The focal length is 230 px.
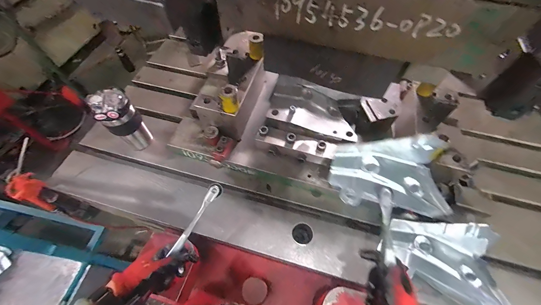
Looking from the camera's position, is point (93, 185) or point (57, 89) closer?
point (93, 185)

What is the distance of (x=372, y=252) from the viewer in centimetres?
43.1

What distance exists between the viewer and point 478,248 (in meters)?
0.485

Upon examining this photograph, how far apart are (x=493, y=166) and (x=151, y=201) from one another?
0.974 meters

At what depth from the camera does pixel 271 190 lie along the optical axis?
0.626 meters

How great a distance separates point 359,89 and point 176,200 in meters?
0.525

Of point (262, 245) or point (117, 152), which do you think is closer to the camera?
point (262, 245)

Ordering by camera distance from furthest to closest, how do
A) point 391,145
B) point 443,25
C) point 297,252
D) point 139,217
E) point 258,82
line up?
1. point 258,82
2. point 139,217
3. point 297,252
4. point 391,145
5. point 443,25

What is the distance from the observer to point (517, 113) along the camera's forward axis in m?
0.394

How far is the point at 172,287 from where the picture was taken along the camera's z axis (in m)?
0.465

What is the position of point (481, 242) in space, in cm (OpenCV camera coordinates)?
(44.0, 18.8, 48.1)

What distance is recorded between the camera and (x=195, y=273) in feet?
1.853

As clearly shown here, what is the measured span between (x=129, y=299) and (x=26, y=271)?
0.747 metres

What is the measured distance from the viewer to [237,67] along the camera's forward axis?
0.673 metres

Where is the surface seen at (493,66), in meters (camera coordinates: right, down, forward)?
(0.403, -0.155, 0.417)

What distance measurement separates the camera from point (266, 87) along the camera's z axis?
29.64 inches

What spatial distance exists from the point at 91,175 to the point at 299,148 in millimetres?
560

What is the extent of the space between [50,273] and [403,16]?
1.206 metres

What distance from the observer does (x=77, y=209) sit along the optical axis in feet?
2.207

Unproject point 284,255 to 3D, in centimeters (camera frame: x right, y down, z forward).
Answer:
(3.2, 24.2, 54.5)

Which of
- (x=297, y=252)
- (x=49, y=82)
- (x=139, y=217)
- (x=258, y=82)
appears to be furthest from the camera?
(x=49, y=82)

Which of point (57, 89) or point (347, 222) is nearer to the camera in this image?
point (347, 222)

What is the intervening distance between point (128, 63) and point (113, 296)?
2170 millimetres
